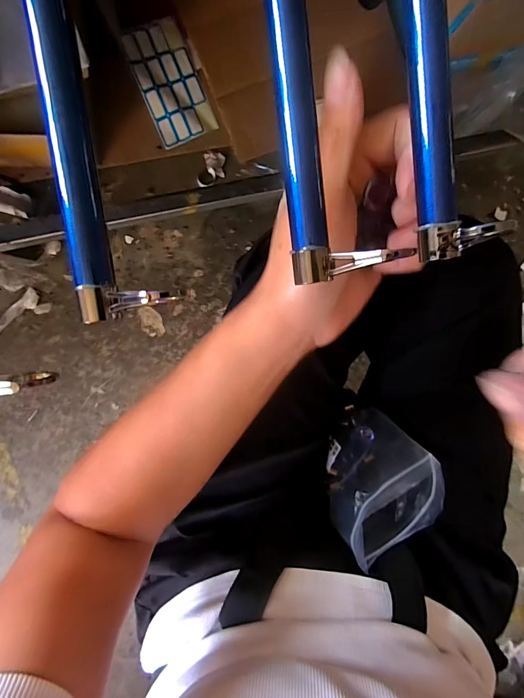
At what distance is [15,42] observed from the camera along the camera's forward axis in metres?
0.532

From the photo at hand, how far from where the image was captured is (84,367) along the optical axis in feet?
3.004

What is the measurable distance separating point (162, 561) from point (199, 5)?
92.2 centimetres

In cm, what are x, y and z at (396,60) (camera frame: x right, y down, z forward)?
(26.5, -56.8, 69.3)

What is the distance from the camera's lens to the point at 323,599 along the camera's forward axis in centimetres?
27.4

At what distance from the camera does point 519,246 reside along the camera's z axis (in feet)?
3.087

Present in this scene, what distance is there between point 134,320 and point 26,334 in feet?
0.857

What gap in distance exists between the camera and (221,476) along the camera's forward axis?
330 millimetres

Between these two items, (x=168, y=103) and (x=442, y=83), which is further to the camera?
(x=168, y=103)

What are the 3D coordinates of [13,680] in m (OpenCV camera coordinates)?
(-0.107, 0.143, 0.152)

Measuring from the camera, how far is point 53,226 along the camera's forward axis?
0.666m

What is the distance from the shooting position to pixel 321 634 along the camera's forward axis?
25.1 cm

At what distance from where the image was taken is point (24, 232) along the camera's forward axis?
2.131 feet

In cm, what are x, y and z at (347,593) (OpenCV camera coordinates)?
(6.7, 19.1, 27.5)

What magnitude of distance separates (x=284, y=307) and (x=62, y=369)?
870 mm

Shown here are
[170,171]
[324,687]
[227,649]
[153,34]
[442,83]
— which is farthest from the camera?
[170,171]

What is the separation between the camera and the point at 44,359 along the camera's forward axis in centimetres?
86.7

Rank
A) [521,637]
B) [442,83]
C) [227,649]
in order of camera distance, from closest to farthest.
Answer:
[442,83]
[227,649]
[521,637]

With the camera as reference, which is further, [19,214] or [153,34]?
[19,214]

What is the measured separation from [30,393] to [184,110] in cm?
73.1

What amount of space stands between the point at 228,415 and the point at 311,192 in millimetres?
147

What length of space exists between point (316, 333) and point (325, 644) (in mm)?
219

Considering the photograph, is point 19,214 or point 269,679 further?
point 19,214
